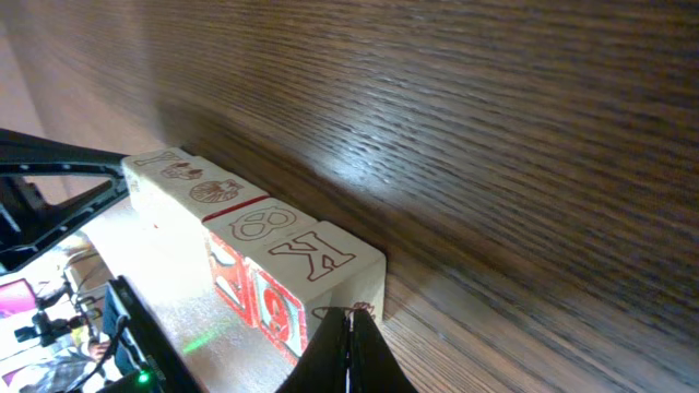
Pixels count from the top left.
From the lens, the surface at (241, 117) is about 0.142 metres away.
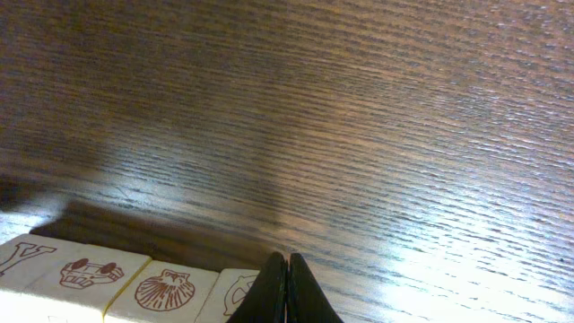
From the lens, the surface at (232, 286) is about 0.108 metres away.
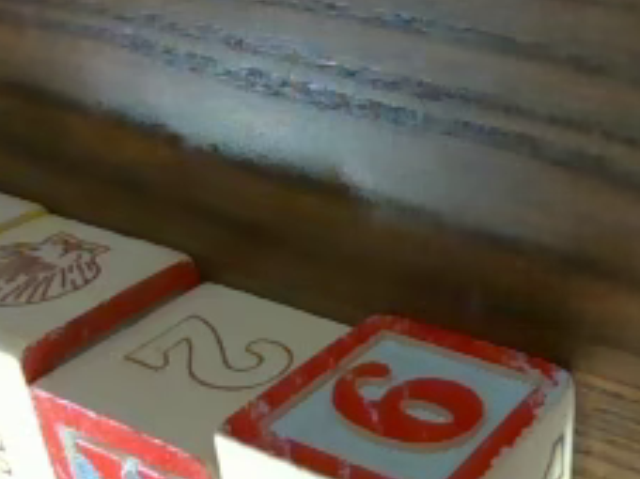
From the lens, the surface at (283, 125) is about 0.118 metres away.
